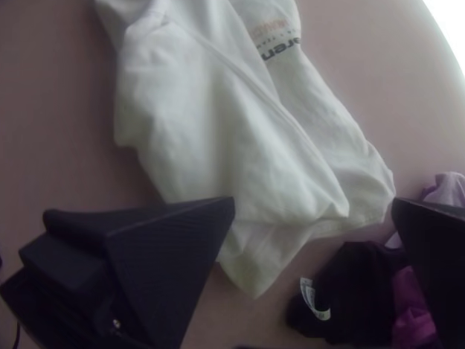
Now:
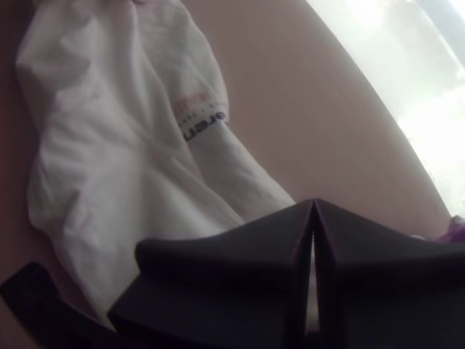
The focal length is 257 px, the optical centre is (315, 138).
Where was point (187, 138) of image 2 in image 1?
[266, 57]
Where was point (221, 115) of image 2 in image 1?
[297, 40]
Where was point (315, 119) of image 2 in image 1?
[381, 50]
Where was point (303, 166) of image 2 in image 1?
[367, 91]
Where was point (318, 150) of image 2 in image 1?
[382, 79]
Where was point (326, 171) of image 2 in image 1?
[387, 98]
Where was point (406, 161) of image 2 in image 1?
[464, 102]
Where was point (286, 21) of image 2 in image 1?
out of view
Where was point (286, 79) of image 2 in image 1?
[357, 12]
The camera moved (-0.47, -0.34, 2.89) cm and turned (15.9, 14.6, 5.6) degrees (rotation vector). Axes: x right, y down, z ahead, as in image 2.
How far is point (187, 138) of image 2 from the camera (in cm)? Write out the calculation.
In image 1: (266, 57)
Lens distortion: too large to triangulate
Depth ≈ 15.9 cm
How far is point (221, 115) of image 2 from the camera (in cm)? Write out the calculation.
In image 1: (297, 40)
Lens distortion: too large to triangulate
Depth ≈ 17.6 cm
